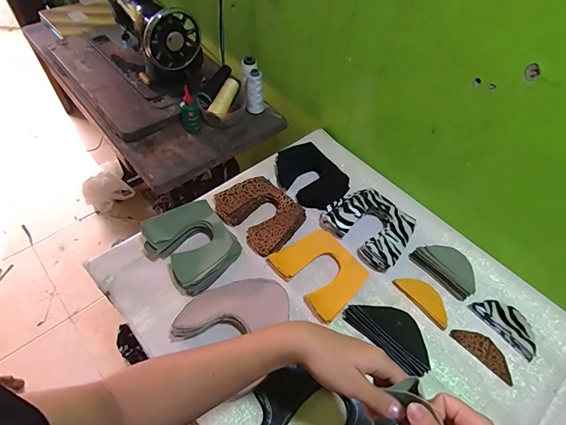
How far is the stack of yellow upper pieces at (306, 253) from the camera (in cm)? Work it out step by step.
Endpoints: (269, 254), (331, 321)
Real size ≈ 16.6 cm
Size in pixels = √((331 - 269)² + (321 - 254)²) = 91 px
Focal length ≈ 360 px
Distance = focal length × real size / size in pixels = 360 × 16.6 / 91 = 65.7 cm
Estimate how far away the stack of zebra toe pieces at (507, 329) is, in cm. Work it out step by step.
Endpoints: (471, 303), (533, 357)
Real size ≈ 14.3 cm
Size in pixels = √((533 - 471)² + (357 - 303)²) = 82 px
Distance = focal length × real size / size in pixels = 360 × 14.3 / 82 = 62.8 cm
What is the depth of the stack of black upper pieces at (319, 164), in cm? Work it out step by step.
Endpoints: (281, 150), (334, 200)
Real size ≈ 16.0 cm
Size in pixels = √((334 - 281)² + (200 - 150)²) = 73 px
Distance = focal length × real size / size in pixels = 360 × 16.0 / 73 = 78.9 cm
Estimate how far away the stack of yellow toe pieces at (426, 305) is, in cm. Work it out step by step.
Endpoints: (394, 279), (446, 328)
Real size ≈ 12.7 cm
Size in pixels = √((446 - 394)² + (328 - 279)²) = 71 px
Distance = focal length × real size / size in pixels = 360 × 12.7 / 71 = 64.4 cm
